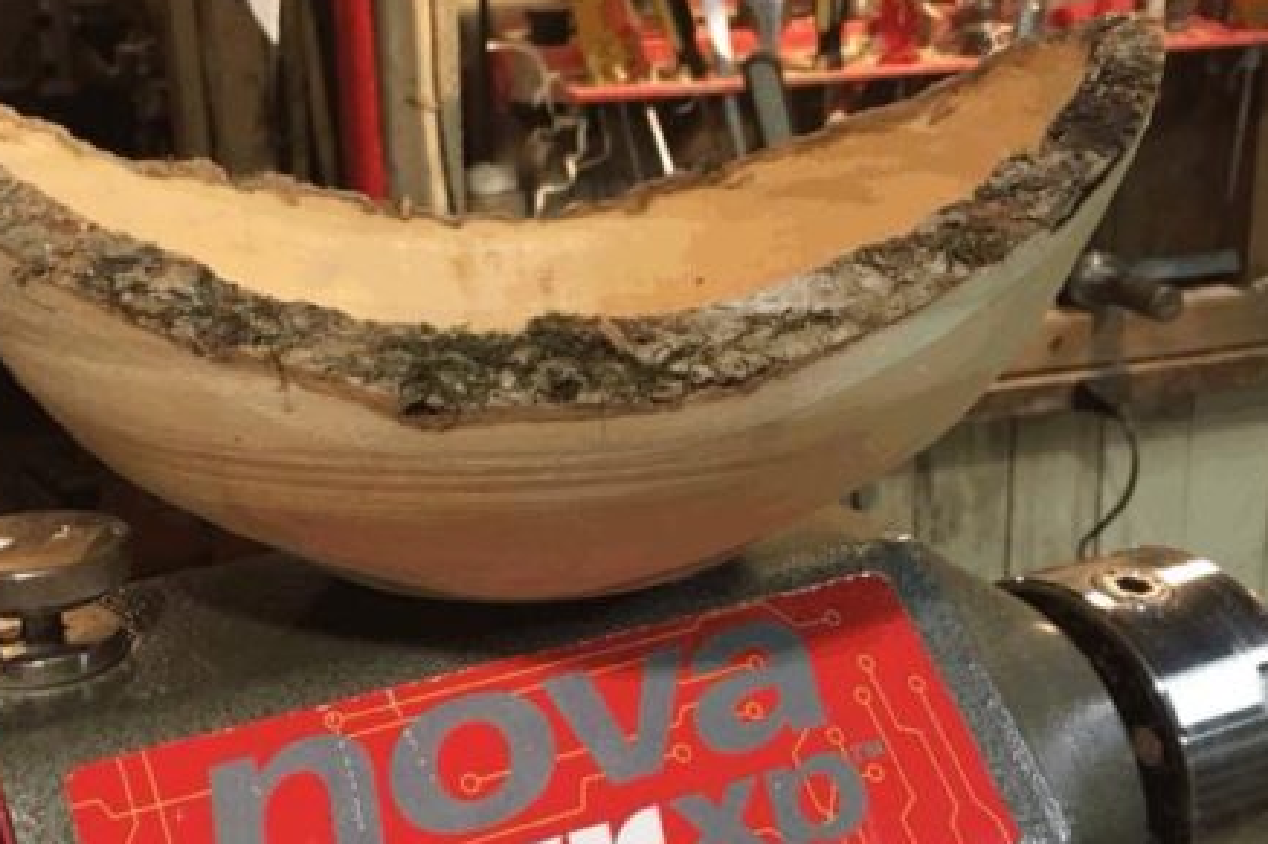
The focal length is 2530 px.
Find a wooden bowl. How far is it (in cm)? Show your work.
Position in the image: (532, 326)
Edge pixels: (1, 352), (1054, 291)
Apparent size = √((1054 - 1)² + (352 - 291)²) = 1055 px
Physical size ≈ 28.3 cm
Distance from the camera = focal length × physical size / apparent size = 2530 × 28.3 / 1055 = 67.9 cm
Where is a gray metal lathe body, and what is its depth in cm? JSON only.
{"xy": [364, 639], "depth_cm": 74.0}
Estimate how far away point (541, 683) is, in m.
0.734
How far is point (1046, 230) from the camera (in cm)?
67.3
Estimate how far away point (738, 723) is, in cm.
74.3
